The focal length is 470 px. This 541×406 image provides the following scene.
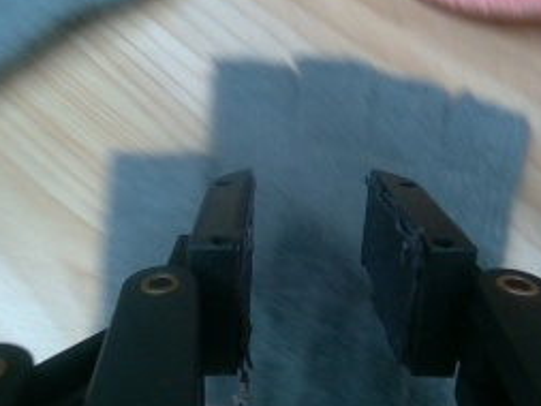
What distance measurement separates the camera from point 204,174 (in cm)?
13.0

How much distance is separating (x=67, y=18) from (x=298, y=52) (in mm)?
75

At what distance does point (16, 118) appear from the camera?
0.476 feet

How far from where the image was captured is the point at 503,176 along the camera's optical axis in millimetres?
130

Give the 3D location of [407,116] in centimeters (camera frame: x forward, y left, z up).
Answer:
(12.2, -3.6, 2.3)

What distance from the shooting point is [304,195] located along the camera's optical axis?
0.365 ft

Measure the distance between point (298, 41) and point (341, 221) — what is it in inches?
2.93

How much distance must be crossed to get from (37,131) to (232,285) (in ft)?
0.34

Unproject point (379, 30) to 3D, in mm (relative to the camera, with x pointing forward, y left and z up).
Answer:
(155, -37, 58)

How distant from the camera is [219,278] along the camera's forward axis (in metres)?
0.07

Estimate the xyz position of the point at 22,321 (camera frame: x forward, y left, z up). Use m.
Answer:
(0.126, 0.067, -0.032)

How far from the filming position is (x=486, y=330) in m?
0.06

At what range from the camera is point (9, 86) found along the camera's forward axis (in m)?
0.15

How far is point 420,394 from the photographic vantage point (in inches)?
4.33

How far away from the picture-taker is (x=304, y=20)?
6.17 inches

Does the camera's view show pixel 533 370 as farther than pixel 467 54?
No

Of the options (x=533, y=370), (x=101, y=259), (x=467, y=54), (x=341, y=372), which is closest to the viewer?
(x=533, y=370)

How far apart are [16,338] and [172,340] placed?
3.49 inches

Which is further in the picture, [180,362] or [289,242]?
[289,242]

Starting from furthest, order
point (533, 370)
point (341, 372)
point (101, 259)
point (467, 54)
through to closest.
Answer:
point (467, 54), point (101, 259), point (341, 372), point (533, 370)

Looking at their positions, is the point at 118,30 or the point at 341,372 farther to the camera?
the point at 118,30

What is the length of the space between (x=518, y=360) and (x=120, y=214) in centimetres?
10.9

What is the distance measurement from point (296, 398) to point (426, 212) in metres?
0.06
